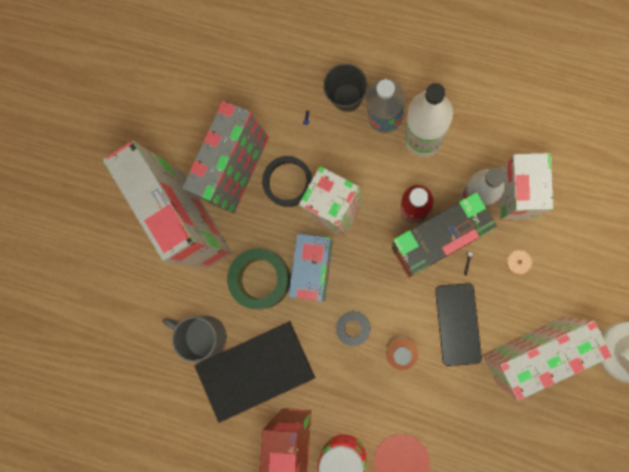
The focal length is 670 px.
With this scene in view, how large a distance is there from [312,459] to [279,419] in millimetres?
155

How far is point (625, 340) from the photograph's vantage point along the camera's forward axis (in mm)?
1179

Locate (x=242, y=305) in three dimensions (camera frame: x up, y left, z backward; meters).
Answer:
(-0.130, 0.136, -1.273)

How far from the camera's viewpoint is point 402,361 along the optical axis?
1.143m

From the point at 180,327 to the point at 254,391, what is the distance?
0.185 meters

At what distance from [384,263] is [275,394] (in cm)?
32.5

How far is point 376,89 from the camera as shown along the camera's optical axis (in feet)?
3.856

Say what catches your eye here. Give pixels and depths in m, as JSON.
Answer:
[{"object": "box", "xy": [310, 267], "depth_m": 1.240}, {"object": "bottle", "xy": [384, 106], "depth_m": 1.178}]

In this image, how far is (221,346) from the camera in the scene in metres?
1.294

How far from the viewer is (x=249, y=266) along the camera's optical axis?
1.327 metres

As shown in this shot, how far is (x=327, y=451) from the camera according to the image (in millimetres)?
1182

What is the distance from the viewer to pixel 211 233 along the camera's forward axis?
1.236 metres

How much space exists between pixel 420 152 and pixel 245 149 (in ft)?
1.082

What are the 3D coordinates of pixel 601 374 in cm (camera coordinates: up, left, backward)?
(-26.1, -53.8, -124.0)

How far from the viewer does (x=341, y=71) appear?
1286 millimetres
